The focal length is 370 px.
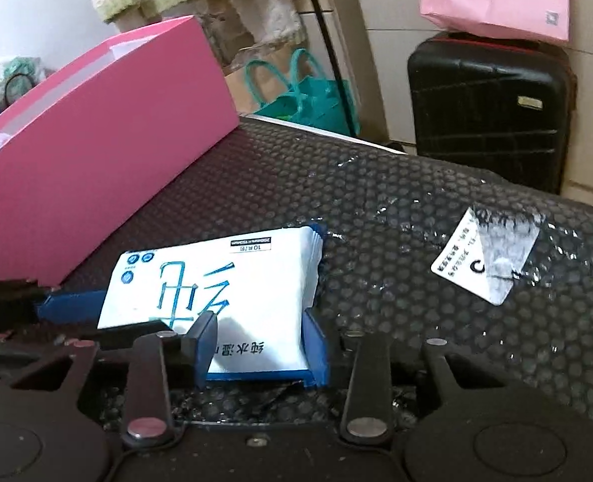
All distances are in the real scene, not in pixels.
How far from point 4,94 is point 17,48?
0.224 meters

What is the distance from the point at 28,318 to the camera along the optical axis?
165mm

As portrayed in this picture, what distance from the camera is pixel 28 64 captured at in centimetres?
100.0

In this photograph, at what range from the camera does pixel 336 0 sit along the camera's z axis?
1004mm

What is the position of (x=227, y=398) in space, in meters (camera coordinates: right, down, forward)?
(-0.028, 0.067, 0.147)

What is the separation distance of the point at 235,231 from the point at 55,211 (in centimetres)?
13.3

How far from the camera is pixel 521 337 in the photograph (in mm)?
129

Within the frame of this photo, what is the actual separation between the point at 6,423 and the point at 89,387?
0.076 feet

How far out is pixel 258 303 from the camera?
15.1 cm

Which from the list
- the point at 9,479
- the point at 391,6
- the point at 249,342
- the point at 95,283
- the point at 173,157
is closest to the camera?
the point at 9,479

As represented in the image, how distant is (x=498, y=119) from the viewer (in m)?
0.632

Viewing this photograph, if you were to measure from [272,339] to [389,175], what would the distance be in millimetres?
129

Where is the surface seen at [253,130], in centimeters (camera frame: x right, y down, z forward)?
(-3.7, -9.7, 31.5)

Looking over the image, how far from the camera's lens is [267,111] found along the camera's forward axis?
1054 millimetres

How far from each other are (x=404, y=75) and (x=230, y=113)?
31.75 inches

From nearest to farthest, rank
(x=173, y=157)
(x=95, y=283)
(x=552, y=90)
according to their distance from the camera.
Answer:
(x=95, y=283) → (x=173, y=157) → (x=552, y=90)

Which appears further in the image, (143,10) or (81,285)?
(143,10)

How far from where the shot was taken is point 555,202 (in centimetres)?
16.0

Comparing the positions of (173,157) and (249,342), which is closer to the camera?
(249,342)

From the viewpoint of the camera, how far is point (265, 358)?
0.139m

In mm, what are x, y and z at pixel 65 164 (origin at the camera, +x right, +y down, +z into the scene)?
(-158, -53, 218)

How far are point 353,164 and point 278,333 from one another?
0.446ft
